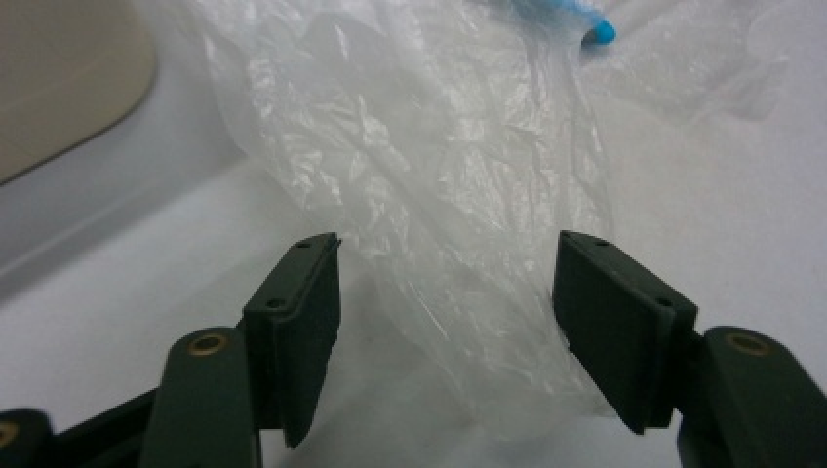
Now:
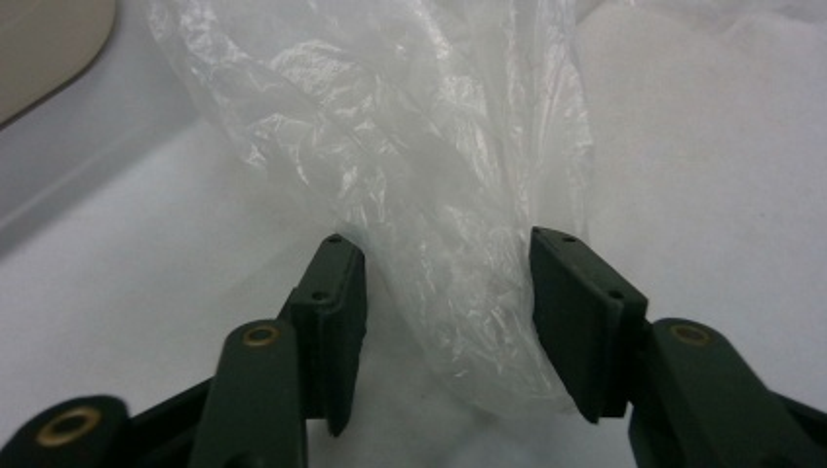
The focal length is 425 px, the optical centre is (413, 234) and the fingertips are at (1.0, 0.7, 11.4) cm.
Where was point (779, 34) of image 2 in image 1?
[730, 129]
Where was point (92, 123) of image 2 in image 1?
[121, 169]
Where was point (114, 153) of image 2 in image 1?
[140, 197]
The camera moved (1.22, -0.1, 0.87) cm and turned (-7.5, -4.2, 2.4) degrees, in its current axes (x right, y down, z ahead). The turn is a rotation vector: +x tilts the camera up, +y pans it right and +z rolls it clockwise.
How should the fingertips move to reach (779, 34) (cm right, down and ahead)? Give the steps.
In image 1: (730, 129)
Lens distortion: small
With the camera's turn undone = (730, 129) rotated by (7.5, 4.2, -2.4) degrees = (792, 43)
Disparity in x = 792 - 779 = 13 px
Pixels from centre = 792 - 413 = 379 px
Depth = (focal length * move right - pixels from centre * move ahead) / disparity = (425 * 1.22 - 379 * 0.87) / 13 = (518.5 - 329.73) / 13 = 188.77 / 13 = 14.5 cm
Right of the camera = (x - centre x) * depth / focal length = (779 - 413) * 14.5 / 425 = 12.5 cm
Down from the camera = (y - centre y) * depth / focal length = (34 - 234) * 14.5 / 425 = -6.8 cm
Offset = (right, down, depth) - fingertips = (12.5, -6.8, 14.5) - (1.0, 0.7, 11.4) = (11.5, -7.5, 3.1) cm
Would the fingertips close on that exact spot? no
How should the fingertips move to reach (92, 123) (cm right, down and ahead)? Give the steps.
In image 1: (121, 169)
Lens distortion: small
With the camera's turn undone = (121, 169) rotated by (7.5, 4.2, -2.4) degrees = (154, 127)
Disparity in x = 154 - 92 = 62 px
Pixels from centre = 154 - 413 = -259 px
Depth = (focal length * move right - pixels from centre * move ahead) / disparity = (425 * 1.22 - (-259) * 0.87) / 62 = (518.5 - (-225.33)) / 62 = 743.83 / 62 = 12.0 cm
Right of the camera: about -9.2 cm
Down from the camera: about -3.2 cm
Offset = (right, down, depth) - fingertips = (-9.2, -3.2, 12.0) - (1.0, 0.7, 11.4) = (-10.2, -3.9, 0.6) cm
Would the fingertips close on that exact spot? no
